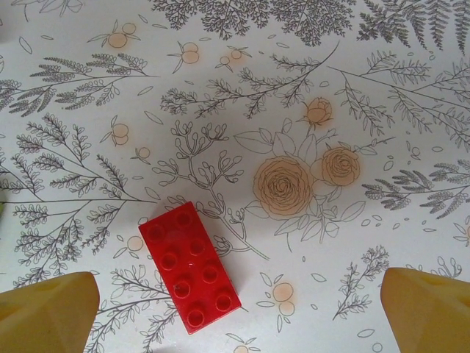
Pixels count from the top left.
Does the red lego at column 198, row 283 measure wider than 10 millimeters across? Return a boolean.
True
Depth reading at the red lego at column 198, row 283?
152 millimeters.
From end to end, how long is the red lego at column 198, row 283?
62 millimeters.
